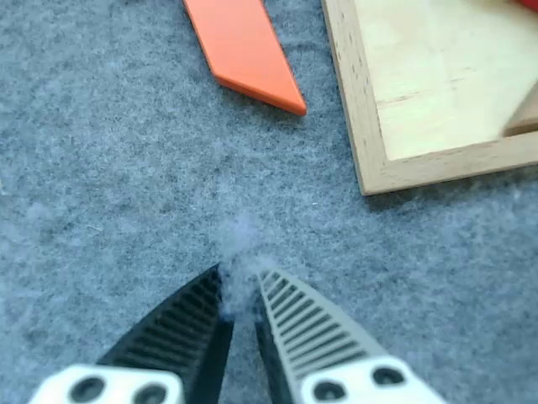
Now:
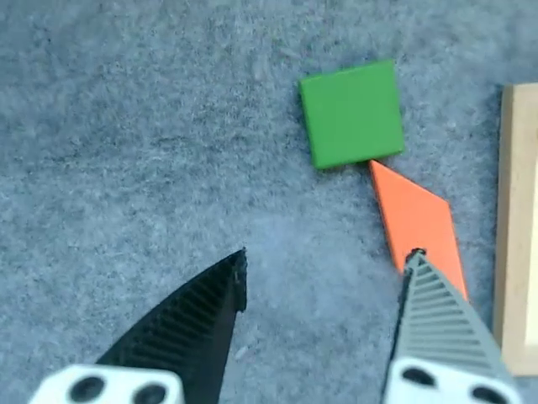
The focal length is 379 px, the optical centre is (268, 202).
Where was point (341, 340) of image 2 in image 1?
[172, 196]
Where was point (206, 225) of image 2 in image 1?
[12, 73]
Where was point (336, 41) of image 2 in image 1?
out of view
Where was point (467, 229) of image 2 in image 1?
[294, 32]
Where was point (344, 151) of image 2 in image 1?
out of view
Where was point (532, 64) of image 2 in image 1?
out of view
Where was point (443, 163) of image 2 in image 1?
out of view
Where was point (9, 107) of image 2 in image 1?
out of view
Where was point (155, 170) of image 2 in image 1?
out of view
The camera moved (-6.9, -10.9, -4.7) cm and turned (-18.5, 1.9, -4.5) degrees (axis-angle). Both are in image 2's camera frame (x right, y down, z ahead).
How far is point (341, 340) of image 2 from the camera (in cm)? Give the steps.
In image 1: (172, 196)
Lens distortion: small
With the camera's turn undone = (172, 196) rotated by (18.5, -1.9, 4.5) degrees = (158, 59)
Disparity in y = 59 − 340 = -281 px
Pixels from centre = 59 − 202 = -143 px
Depth = (focal length × move down − pixels from centre × move ahead) ÷ disparity = (379 × (-10.9) − (-143) × (-4.7)) ÷ (-281) = (-4131.1 − 672.1) ÷ (-281) = -4803.2 ÷ (-281) = 17.1 cm
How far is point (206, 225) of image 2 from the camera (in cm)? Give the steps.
In image 1: (12, 73)
Lens distortion: small
With the camera's turn undone = (12, 73) rotated by (18.5, -1.9, 4.5) degrees = (-43, -120)
Disparity in y = -120 − 225 = -345 px
Pixels from centre = -120 − 202 = -322 px
Depth = (focal length × move down − pixels from centre × move ahead) ÷ disparity = (379 × (-10.9) − (-322) × (-4.7)) ÷ (-345) = (-4131.1 − 1513.4) ÷ (-345) = -5644.5 ÷ (-345) = 16.4 cm
